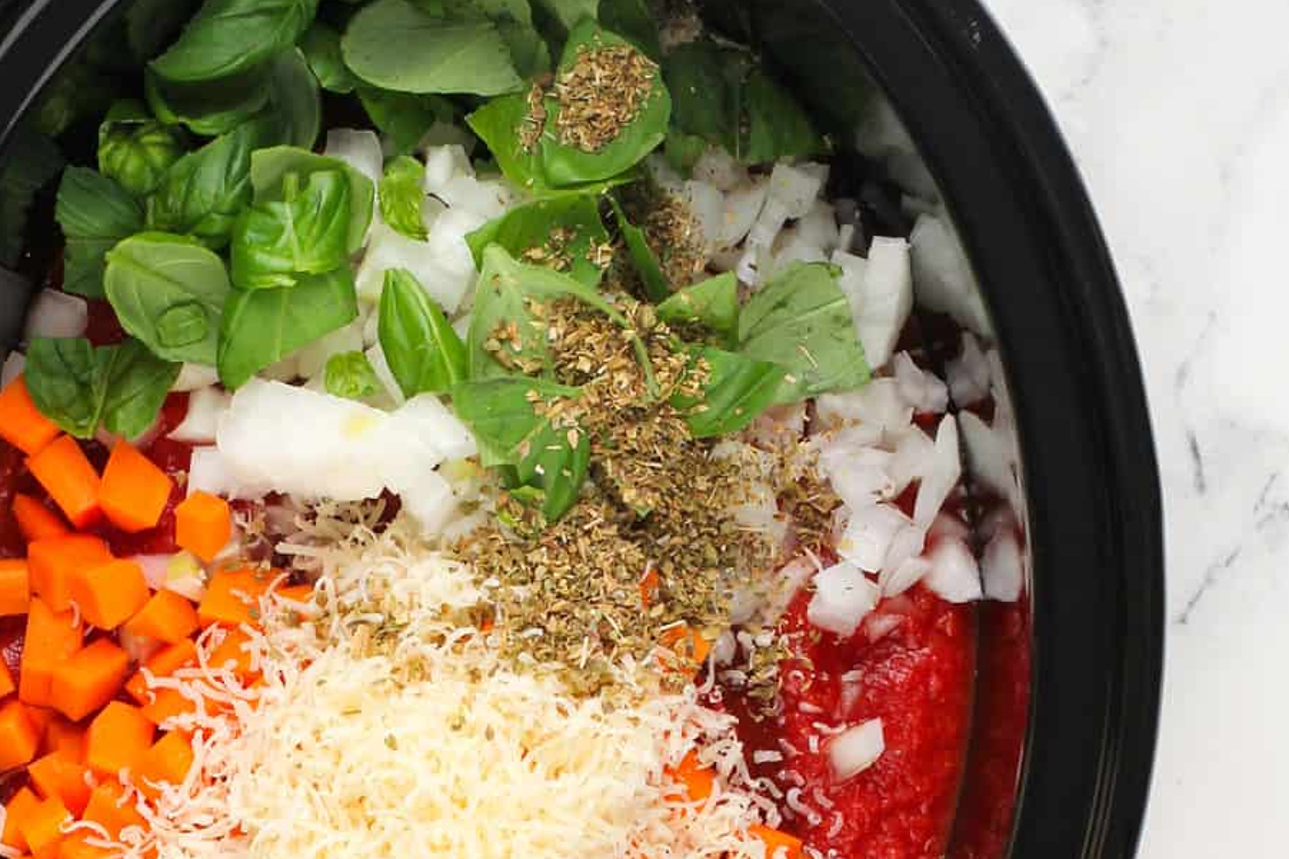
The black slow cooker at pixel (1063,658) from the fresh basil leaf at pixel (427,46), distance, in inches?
7.2 in
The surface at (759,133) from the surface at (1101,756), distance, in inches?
6.0 in
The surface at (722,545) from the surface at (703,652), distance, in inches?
0.9 in
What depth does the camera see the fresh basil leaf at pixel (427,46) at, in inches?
22.9 in
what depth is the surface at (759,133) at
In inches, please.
23.6 in
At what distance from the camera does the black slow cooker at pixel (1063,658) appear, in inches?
21.8 in
